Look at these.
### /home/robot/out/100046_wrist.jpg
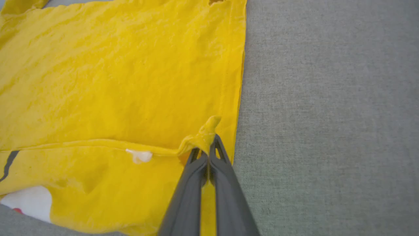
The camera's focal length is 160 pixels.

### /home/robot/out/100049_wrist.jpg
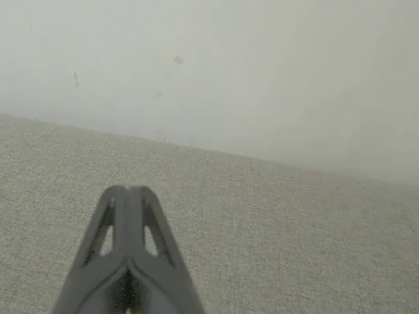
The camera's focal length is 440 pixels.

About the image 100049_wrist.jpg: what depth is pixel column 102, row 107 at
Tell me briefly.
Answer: Pixel column 102, row 107 sits about 555 millimeters away.
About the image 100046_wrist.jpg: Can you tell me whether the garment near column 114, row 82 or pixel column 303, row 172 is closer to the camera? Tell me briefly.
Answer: pixel column 303, row 172
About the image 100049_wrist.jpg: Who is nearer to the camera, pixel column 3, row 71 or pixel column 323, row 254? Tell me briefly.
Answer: pixel column 323, row 254
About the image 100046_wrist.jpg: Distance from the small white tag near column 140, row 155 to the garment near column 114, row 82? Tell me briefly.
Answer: About 83 millimeters apart.
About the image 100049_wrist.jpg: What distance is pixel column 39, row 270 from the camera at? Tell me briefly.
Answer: Around 262 millimeters.
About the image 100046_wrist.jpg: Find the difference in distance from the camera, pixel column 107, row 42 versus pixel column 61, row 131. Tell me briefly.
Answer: 30 millimeters more distance.
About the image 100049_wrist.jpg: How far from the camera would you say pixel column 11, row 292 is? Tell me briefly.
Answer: Approximately 245 millimeters.
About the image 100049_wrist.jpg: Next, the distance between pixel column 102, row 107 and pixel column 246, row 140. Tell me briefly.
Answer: About 186 millimeters.
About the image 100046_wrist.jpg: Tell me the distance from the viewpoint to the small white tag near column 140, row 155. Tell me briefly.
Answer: The small white tag near column 140, row 155 sits about 126 millimeters away.
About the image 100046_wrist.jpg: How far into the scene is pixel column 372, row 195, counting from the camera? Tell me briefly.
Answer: That's 114 millimeters.
